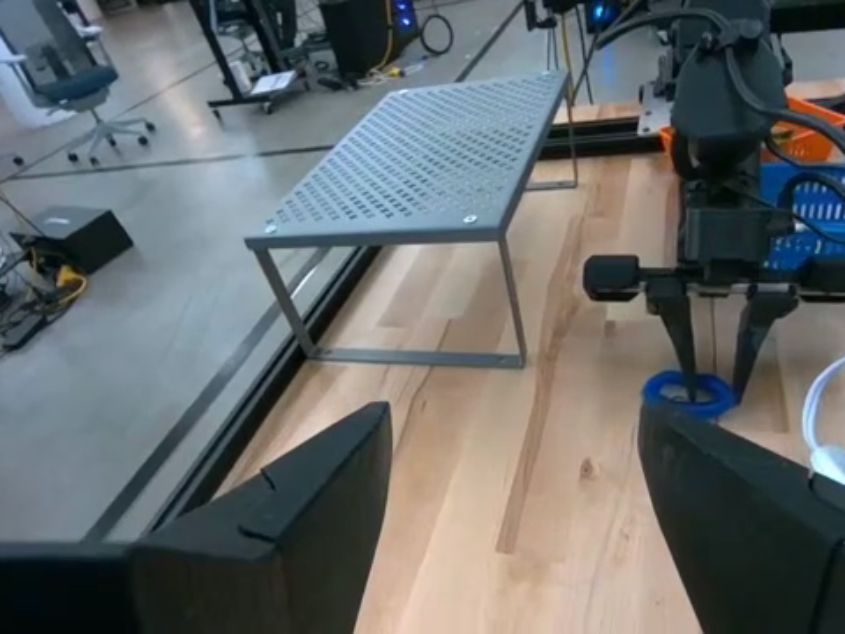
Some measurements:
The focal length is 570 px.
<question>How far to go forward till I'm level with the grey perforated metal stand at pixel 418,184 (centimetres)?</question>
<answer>about 37.8 cm</answer>
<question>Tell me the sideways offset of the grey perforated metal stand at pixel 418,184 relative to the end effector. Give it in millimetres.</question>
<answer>left 52 mm</answer>
